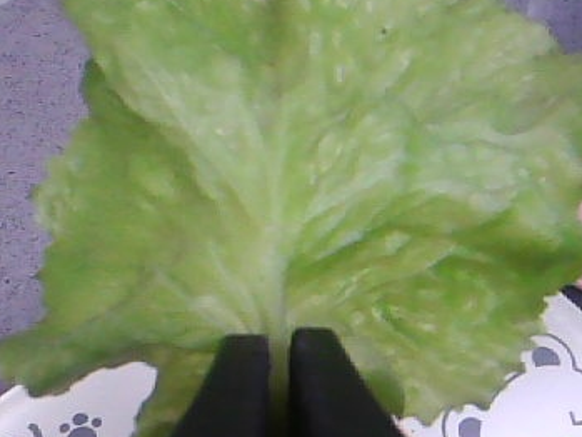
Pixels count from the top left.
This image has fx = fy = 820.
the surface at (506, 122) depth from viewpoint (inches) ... 5.7
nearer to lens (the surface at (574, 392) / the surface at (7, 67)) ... surface at (574, 392)
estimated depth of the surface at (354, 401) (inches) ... 3.7
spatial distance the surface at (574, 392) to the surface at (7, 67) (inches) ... 16.9
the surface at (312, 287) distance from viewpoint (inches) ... 5.1
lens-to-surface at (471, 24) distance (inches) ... 6.0
